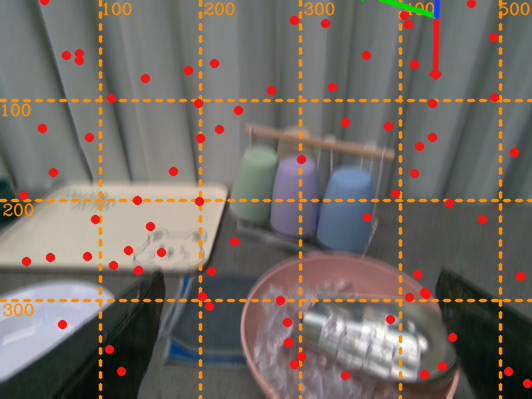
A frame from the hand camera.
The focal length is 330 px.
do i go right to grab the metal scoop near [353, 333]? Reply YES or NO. YES
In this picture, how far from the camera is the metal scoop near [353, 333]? about 0.318 m
